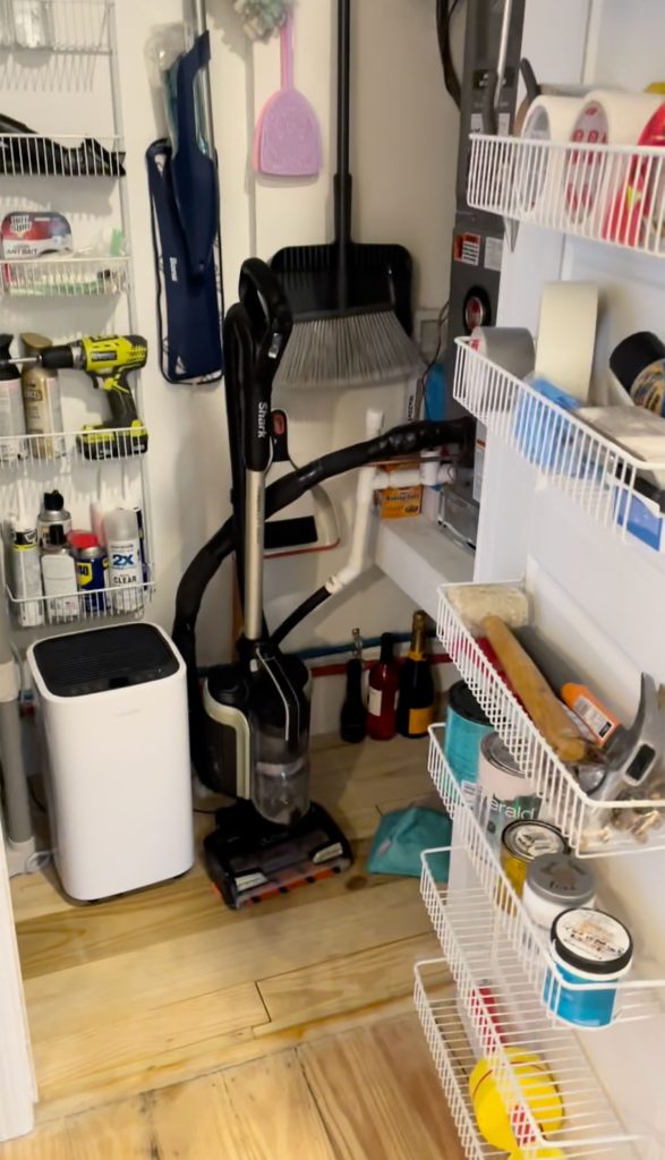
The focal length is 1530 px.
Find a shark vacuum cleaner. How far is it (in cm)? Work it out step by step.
Position in the image: (262, 672)
Edges: (256, 900), (275, 278)
Span in the image = √((275 - 256)² + (900 - 278)²) = 622 px
Actual span ≈ 114.0 cm
Depth = focal length × actual span / span in the image = 1530 × 114.0 / 622 = 280.4 cm
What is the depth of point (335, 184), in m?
2.797
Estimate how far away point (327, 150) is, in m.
2.817
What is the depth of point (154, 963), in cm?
266.2
